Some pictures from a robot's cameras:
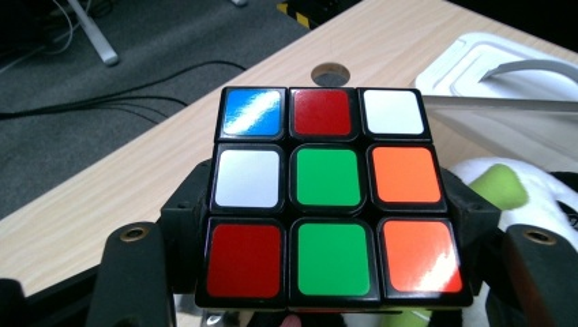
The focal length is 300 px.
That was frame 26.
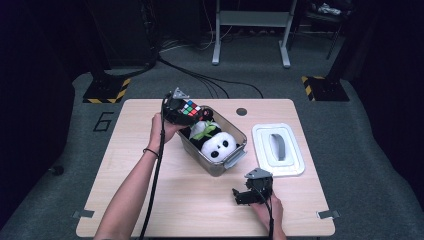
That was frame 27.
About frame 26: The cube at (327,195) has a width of 6 centimeters.
